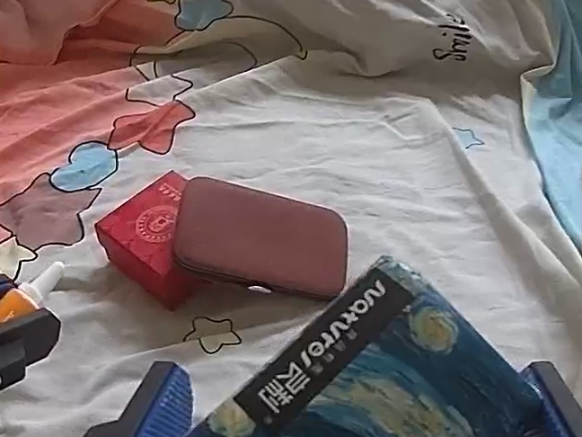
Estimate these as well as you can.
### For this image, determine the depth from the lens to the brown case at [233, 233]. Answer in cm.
31

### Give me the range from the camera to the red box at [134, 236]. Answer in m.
0.31

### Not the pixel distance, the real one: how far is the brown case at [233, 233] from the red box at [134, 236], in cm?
6

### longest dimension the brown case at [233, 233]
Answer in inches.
4

